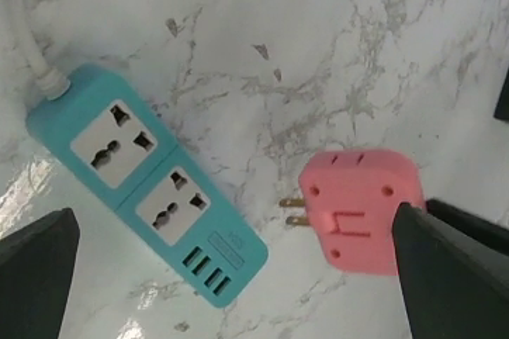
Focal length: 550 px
Q1. Along the approach vector, what's the offset from the TCP to the power strip seen at (100, 130)?
A1. roughly 9.6 centimetres

Q2. How should I move, left or right, to get my gripper in line with the power strip seen at (100, 130)?
A2. left

Q3. How far is the pink plug seen at (353, 187) from the end of the gripper fingers?
A3. roughly 12.1 centimetres

